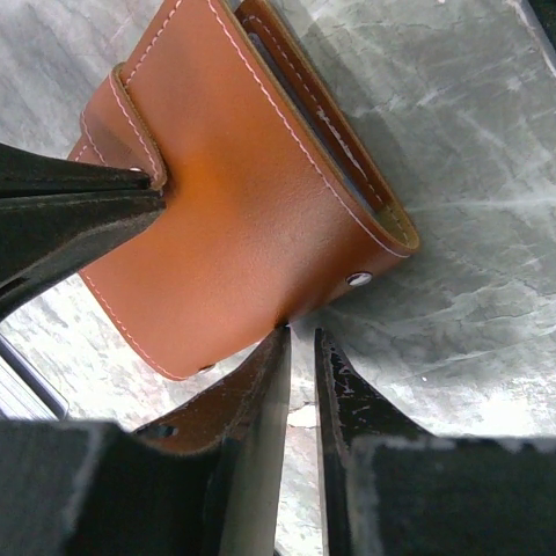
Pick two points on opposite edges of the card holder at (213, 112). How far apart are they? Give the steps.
Physical span ≈ 7.9 cm
Edge pixels: (126, 61), (291, 318)
Span in the image = √((291 - 126)² + (318 - 61)²) = 305 px
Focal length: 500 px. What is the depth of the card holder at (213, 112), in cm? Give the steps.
Distance = focal length × physical span / span in the image = 500 × 7.9 / 305 = 13.0 cm
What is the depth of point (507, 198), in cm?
11.0
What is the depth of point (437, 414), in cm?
14.4
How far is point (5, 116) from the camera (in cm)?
18.0
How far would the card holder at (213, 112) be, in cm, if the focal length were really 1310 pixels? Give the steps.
Distance = focal length × physical span / span in the image = 1310 × 7.9 / 305 = 33.9 cm
